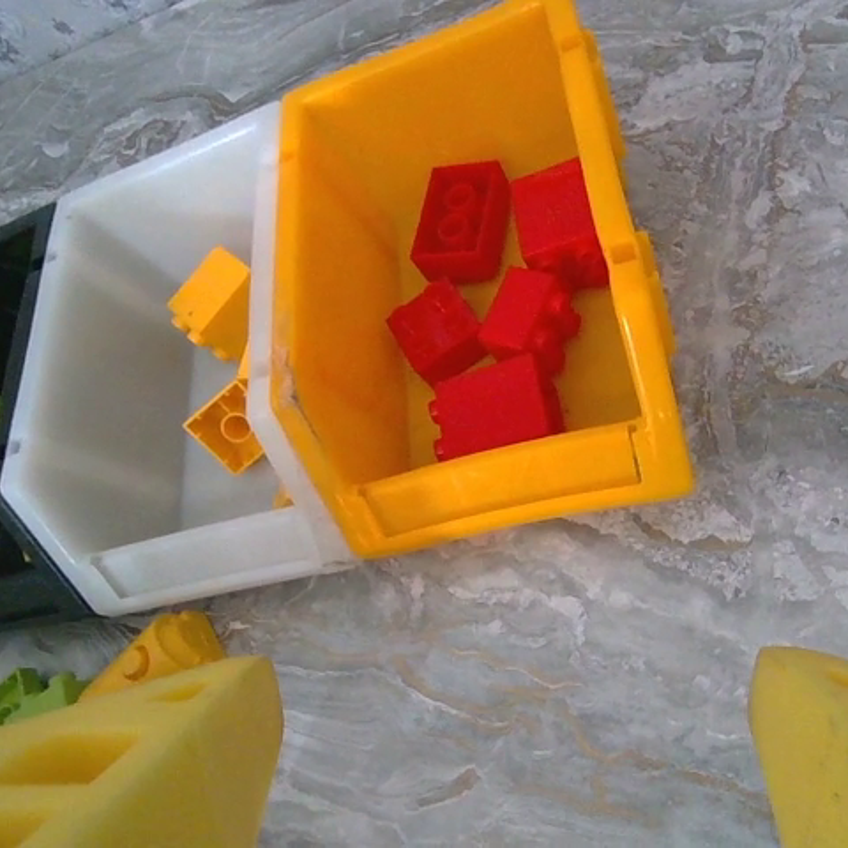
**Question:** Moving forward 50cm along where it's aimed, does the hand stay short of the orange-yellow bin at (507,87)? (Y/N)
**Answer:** N

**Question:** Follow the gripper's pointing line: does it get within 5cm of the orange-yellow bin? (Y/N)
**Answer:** N

